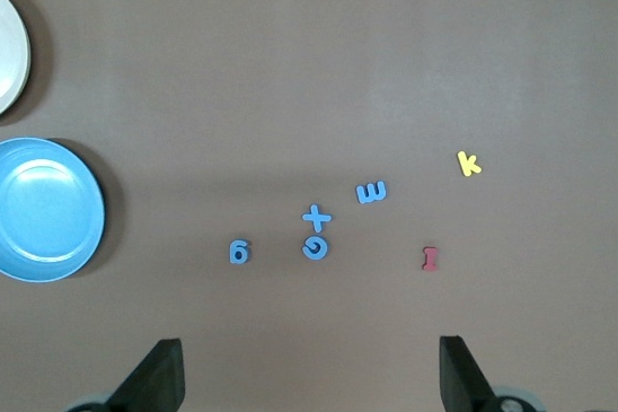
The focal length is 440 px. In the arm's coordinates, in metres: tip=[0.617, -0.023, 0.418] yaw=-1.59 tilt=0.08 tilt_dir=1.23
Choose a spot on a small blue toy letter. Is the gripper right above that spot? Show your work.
Small blue toy letter: at (369, 193)
Going straight down, the gripper lands at: (354, 200)
Error right in the picture ≈ 0.021 m
Error up in the picture ≈ 0.009 m
Picture right, in the arm's axes = (cos(yaw), sin(yaw)) = (cos(-1.59), sin(-1.59)) = (-0.019, -1.000)
Picture up, in the arm's axes = (-sin(yaw), cos(yaw)) = (1.000, -0.019)
Move = error right * picture right + error up * picture up = 0.021 * (-0.019, -1.000) + 0.009 * (1.000, -0.019) = (0.009, -0.021) m
Goal = tip + move = (0.617, -0.023) + (0.009, -0.021) = (0.626, -0.044) m
Length of the move = sqrt(0.009^2 + (-0.021)^2) = 0.023 m
Lined up (within 0.02 m)? 0.023 >= 0.02, so no
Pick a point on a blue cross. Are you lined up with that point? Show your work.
Blue cross: at (314, 217)
Going straight down, the gripper lands at: (354, 200)
Error right in the picture ≈ -0.053 m
Error up in the picture ≈ -0.021 m
Picture right, in the arm's axes = (cos(yaw), sin(yaw)) = (cos(-1.59), sin(-1.59)) = (-0.019, -1.000)
Picture up, in the arm's axes = (-sin(yaw), cos(yaw)) = (1.000, -0.019)
Move = error right * picture right + error up * picture up = -0.053 * (-0.019, -1.000) + (-0.021) * (1.000, -0.019) = (-0.020, 0.053) m
Goal = tip + move = (0.617, -0.023) + (-0.020, 0.053) = (0.597, 0.030) m
Length of the move = sqrt((-0.020)^2 + 0.053^2) = 0.057 m
Lined up (within 0.02 m)? 0.057 >= 0.02, so no
